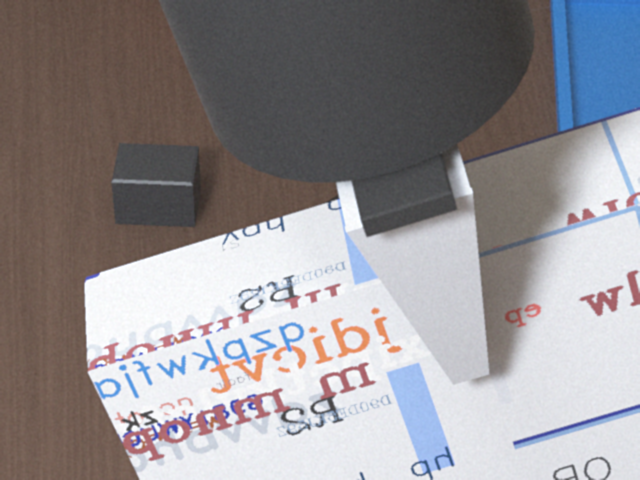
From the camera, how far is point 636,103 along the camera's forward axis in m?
1.011

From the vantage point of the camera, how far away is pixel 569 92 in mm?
1005

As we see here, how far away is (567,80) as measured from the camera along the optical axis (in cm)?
101.2

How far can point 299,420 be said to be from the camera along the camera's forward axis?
549 millimetres

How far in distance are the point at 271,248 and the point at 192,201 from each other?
15.55 inches

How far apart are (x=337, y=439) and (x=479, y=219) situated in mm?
70

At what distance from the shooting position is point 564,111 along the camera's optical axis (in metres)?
0.995

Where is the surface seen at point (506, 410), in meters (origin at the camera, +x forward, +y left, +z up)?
(0.555, -0.048, -0.044)

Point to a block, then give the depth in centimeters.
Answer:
(156, 185), 93.6 centimeters

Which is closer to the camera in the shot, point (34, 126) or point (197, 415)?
point (197, 415)

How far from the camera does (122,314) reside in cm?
54.6

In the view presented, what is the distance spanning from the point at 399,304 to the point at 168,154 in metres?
0.459

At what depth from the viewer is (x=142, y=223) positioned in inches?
37.51

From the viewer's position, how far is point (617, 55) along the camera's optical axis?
1.038 metres

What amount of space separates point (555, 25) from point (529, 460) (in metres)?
0.507

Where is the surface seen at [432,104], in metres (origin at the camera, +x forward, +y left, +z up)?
(0.462, -0.024, 0.029)
